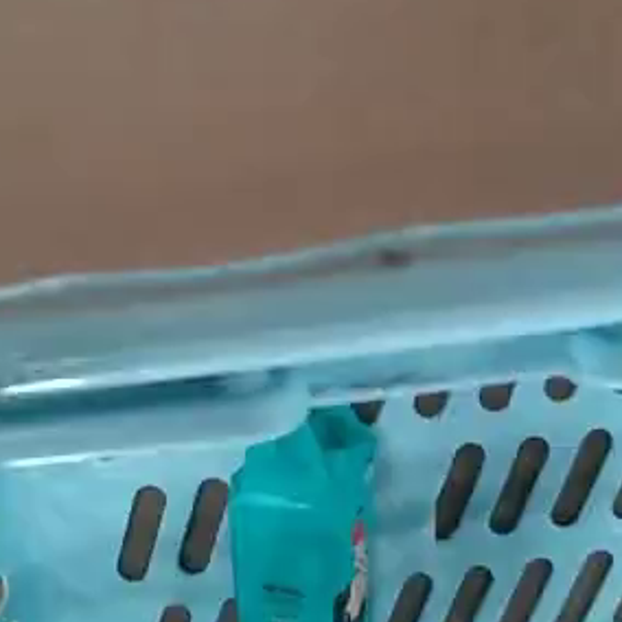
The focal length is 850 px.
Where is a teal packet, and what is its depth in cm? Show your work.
Location: (301, 487)
Edge pixels: (234, 575), (368, 577)
Span in the image = sqrt((368 - 234)^2 + (577 - 575)^2) = 134 px
Real span: about 4.0 cm
Depth = focal length * real span / span in the image = 850 * 4.0 / 134 = 25.4 cm
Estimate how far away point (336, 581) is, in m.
0.249
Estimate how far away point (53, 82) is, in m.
0.245
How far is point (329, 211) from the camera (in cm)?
26.1
